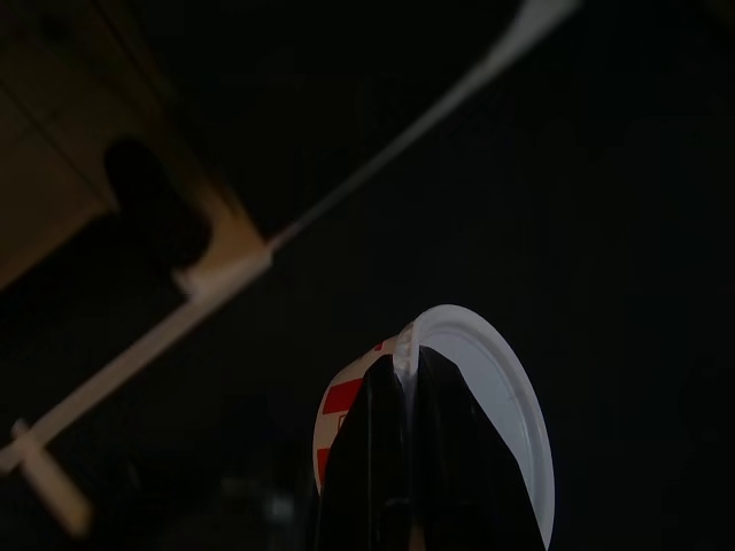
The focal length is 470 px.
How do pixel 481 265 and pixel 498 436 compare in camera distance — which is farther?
pixel 481 265

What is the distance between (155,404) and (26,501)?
0.523 feet

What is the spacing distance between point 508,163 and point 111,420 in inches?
21.10

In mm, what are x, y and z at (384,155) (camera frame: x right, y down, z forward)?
(22, -138, 561)

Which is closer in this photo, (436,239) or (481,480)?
(481,480)

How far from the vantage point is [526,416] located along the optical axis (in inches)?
6.30

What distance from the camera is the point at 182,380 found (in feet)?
1.707

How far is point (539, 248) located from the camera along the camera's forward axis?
52.8 centimetres

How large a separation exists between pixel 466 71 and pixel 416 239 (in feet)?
0.741

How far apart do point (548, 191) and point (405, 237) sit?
17.5cm

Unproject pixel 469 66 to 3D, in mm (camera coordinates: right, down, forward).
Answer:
(129, -255, 580)

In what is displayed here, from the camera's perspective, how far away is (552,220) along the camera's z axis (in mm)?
535

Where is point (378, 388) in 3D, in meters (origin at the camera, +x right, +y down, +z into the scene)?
(0.002, 0.023, 0.090)

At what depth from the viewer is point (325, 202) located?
1.814 ft

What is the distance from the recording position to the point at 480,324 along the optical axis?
16.1cm

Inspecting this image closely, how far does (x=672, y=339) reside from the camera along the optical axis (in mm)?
501

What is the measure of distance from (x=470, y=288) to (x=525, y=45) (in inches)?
12.70

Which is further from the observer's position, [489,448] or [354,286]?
[354,286]

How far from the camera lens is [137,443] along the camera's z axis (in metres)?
0.504

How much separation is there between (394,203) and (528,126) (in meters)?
0.190

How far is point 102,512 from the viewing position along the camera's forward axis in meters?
0.488
